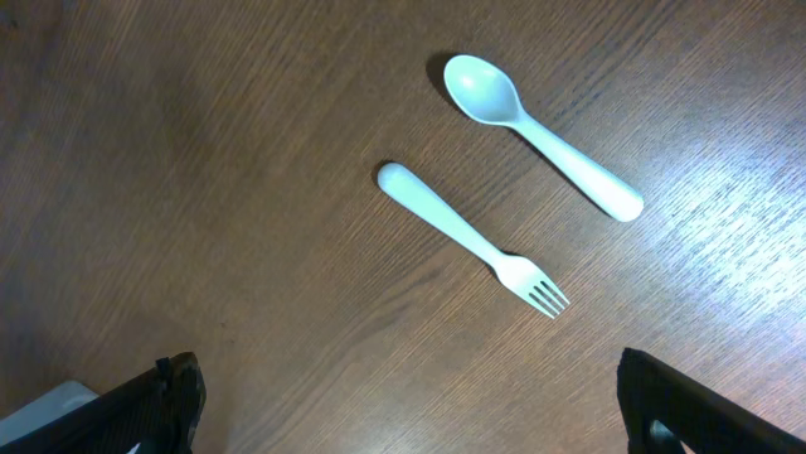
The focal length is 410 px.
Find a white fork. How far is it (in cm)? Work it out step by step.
Position in the image: (519, 273)
Edge pixels: (380, 170), (564, 308)
Size in the image = √((564 − 380)² + (308 − 170)²) = 230 px
Actual size ≈ 17.0 cm
Depth = focal length × actual size / size in the image = 410 × 17.0 / 230 = 30.3 cm
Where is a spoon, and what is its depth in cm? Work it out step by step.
Position in the image: (480, 86)
Edge pixels: (449, 62), (627, 220)
Size in the image = √((627 − 449)² + (220 − 62)²) = 238 px
Actual size ≈ 15.8 cm
Depth = focal length × actual size / size in the image = 410 × 15.8 / 238 = 27.2 cm
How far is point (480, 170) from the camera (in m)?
0.282
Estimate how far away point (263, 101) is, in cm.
28.4
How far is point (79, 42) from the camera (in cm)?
28.7
